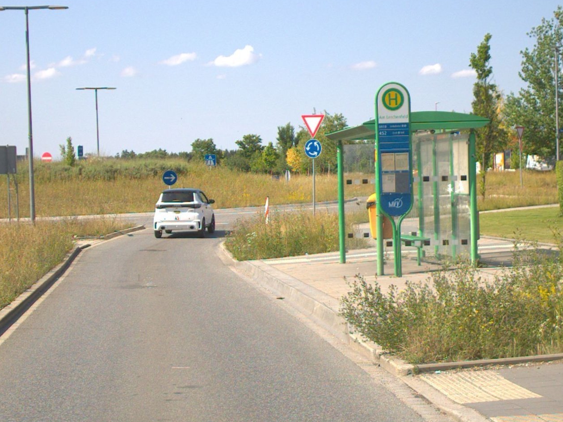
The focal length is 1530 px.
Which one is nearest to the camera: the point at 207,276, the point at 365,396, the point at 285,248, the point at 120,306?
the point at 365,396

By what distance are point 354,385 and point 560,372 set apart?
1.67m

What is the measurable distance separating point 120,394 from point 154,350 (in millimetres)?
3420

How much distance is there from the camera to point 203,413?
10.8 metres

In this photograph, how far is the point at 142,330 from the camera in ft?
57.8

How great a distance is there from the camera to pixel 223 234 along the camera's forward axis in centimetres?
4637

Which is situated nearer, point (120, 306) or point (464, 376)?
point (464, 376)

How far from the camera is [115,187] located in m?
62.2

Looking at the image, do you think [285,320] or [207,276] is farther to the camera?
[207,276]

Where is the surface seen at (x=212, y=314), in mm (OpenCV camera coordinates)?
(-898, 1342, 19927)

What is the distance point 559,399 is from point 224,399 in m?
2.58

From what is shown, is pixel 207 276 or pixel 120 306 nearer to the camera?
pixel 120 306

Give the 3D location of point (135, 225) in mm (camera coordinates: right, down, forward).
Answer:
(-4646, 467, 48752)

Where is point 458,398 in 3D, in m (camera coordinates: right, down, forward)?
(1.31, 1.38, 11.36)

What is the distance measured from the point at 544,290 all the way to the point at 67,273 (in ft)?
51.4

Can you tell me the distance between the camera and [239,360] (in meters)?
14.3

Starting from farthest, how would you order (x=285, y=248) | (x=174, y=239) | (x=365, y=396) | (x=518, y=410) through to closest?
(x=174, y=239), (x=285, y=248), (x=365, y=396), (x=518, y=410)

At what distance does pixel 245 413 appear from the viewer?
1076 centimetres

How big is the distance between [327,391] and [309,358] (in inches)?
99.4

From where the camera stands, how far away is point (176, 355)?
581 inches

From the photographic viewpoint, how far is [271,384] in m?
12.7

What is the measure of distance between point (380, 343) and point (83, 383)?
2674mm

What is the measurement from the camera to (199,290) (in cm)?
2499
